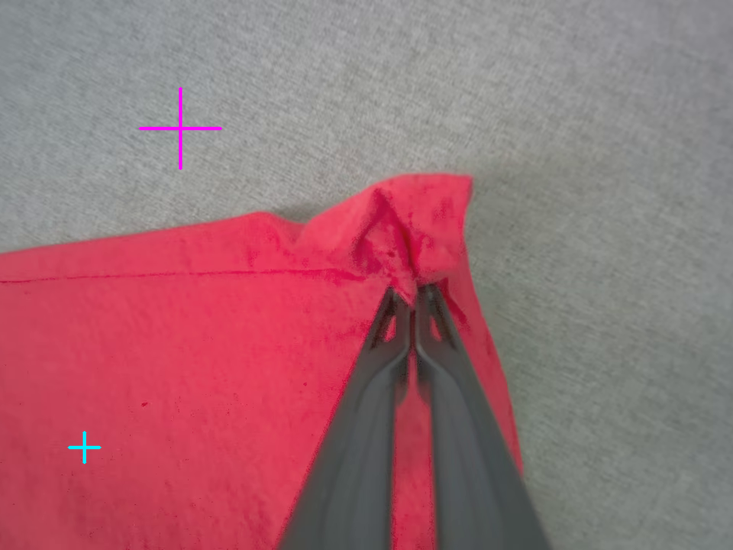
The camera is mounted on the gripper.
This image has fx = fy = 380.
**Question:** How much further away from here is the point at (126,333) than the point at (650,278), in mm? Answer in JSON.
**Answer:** {"value_mm": 26}

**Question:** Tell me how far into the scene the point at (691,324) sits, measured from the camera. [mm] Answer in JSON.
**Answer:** {"value_mm": 119}

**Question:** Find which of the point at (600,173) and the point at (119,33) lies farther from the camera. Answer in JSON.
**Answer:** {"value": "point at (119,33)"}

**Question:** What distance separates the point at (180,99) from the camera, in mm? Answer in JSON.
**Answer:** {"value_mm": 146}

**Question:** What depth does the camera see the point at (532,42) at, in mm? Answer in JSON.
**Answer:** {"value_mm": 127}

